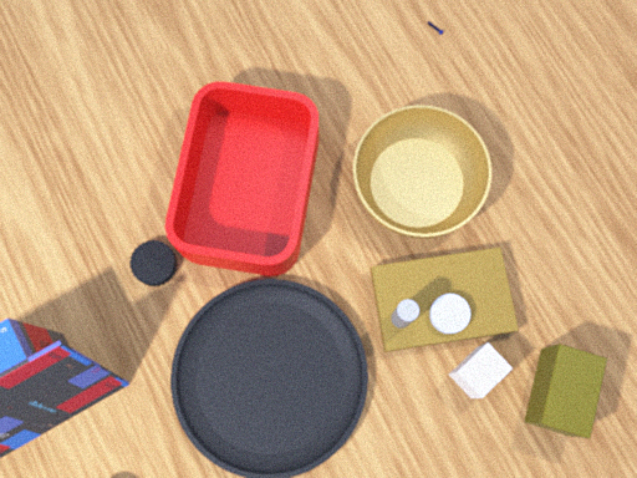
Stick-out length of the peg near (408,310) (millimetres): 53
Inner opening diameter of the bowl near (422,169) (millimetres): 117
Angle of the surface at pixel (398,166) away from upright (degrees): 90
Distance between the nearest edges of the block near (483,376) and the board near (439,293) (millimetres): 8
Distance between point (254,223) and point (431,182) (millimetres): 168
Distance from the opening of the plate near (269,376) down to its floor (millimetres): 10
